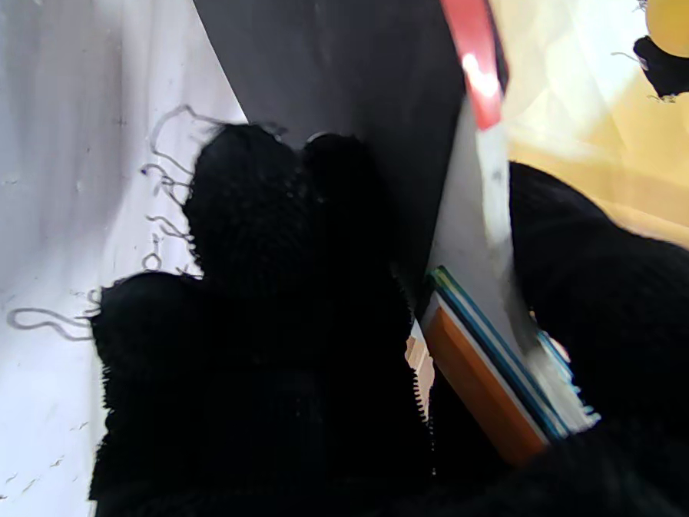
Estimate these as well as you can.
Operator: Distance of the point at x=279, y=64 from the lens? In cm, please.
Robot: I'd estimate 13.1 centimetres.
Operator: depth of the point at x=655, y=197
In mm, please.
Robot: That's 484 millimetres.
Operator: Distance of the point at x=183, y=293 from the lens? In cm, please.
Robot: Estimated at 8.1 centimetres.
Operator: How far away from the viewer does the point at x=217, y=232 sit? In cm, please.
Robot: The point at x=217, y=232 sits about 7.5 centimetres away.
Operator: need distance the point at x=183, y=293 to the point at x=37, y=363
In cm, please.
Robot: Roughly 18.7 centimetres in a straight line.
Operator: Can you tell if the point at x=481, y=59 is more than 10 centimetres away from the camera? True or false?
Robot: False
